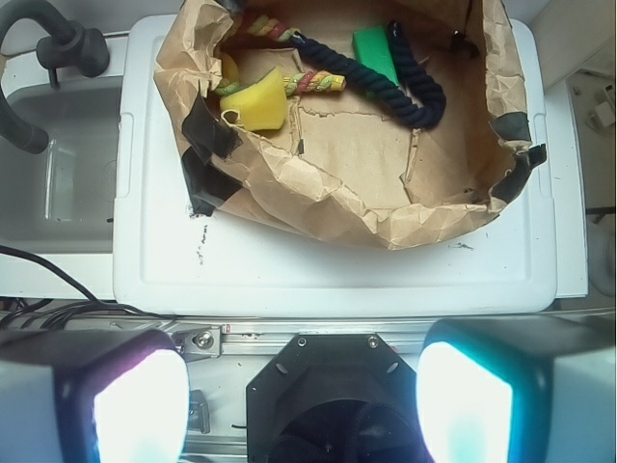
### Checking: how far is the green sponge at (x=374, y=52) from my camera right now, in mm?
Approx. 284 millimeters

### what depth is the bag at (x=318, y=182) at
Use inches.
Approx. 7.4 inches

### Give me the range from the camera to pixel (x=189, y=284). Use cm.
Approx. 29.0 centimeters

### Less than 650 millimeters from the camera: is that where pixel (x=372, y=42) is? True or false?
True

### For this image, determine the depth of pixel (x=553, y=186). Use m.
Approx. 0.292 meters

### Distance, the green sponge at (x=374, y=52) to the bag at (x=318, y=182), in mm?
Approx. 178 millimeters

